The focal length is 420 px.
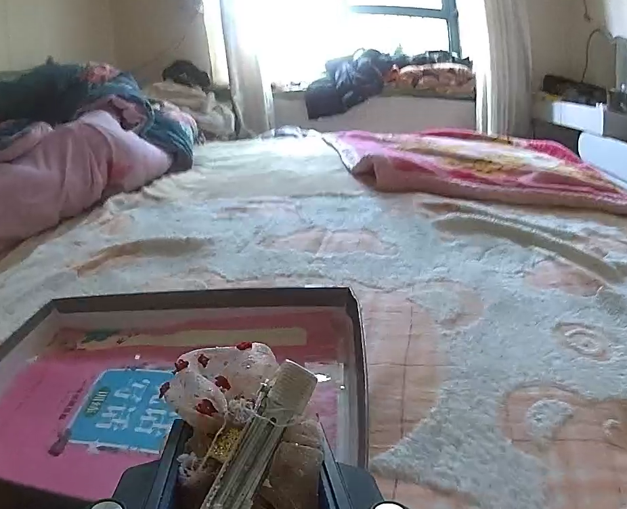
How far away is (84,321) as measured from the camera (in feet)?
1.21

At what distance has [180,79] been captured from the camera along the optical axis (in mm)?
2499

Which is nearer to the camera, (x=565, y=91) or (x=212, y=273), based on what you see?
(x=212, y=273)

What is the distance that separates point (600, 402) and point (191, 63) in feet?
9.50

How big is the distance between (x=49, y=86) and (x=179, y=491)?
1.42 m

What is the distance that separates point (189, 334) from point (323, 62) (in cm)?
294.2

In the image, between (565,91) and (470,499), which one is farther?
(565,91)

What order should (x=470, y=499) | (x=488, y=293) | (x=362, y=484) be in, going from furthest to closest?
(x=488, y=293) → (x=470, y=499) → (x=362, y=484)

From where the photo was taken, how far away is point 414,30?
3.00 metres

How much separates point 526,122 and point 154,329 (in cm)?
293.8

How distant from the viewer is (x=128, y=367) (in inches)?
12.05

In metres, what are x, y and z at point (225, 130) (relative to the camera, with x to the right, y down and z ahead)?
(-0.479, -0.721, 2.281)

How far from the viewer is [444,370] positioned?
0.983ft

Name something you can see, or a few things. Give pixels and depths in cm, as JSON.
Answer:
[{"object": "sheer bow hair clip", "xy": [243, 428], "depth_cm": 9.9}, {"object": "pink blanket", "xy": [487, 164], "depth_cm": 96.8}]

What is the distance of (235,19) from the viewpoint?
2.35m

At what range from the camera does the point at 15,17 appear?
1.56m

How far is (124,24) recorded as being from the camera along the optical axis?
2.52 metres

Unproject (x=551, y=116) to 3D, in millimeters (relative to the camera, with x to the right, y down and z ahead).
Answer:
(1578, -967, 2311)
